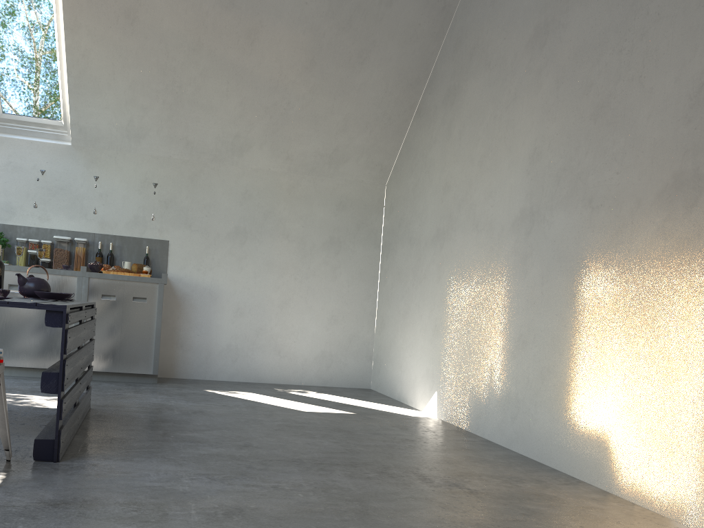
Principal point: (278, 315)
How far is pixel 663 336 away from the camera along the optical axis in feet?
9.94

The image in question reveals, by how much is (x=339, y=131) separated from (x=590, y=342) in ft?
12.2

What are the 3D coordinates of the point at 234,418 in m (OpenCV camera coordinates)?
(-0.34, 0.78, 4.55)

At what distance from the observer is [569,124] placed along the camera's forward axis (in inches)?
151

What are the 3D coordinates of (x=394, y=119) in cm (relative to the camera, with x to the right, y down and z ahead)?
(125, -205, 629)

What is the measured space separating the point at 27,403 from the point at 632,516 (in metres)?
3.92

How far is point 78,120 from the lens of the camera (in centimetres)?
603

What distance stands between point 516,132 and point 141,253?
383cm

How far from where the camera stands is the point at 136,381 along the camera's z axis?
5.97 metres

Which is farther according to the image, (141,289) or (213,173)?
(213,173)

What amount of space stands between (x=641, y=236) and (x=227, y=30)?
3937 mm

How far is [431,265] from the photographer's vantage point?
564 centimetres

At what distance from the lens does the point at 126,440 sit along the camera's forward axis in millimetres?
3599

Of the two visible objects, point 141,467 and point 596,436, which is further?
point 596,436

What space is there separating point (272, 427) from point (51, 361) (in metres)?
2.58

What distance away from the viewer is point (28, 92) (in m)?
5.94

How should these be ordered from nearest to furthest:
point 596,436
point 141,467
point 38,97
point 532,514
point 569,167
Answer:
point 532,514, point 141,467, point 596,436, point 569,167, point 38,97

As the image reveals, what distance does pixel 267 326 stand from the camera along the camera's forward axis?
6697 millimetres

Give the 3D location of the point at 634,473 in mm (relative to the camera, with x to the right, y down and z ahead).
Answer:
(1860, 826, 3145)

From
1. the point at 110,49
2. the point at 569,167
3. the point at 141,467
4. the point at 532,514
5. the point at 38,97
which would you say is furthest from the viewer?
the point at 38,97

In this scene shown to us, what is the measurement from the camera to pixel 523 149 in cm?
432

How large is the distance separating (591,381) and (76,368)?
2997 mm
